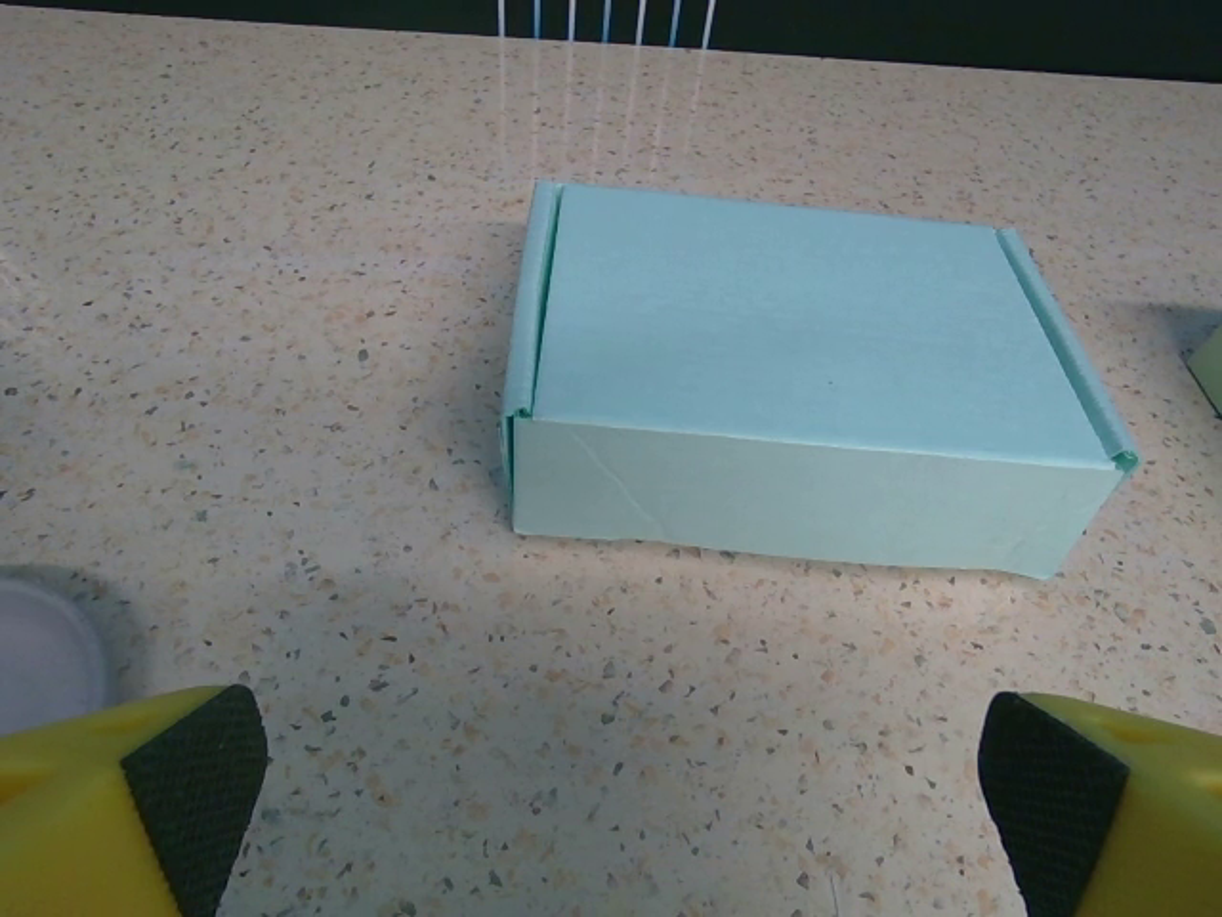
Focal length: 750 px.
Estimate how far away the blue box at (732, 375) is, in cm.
18.9
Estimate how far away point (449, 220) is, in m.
0.285
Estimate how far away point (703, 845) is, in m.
0.155
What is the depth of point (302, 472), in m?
0.205
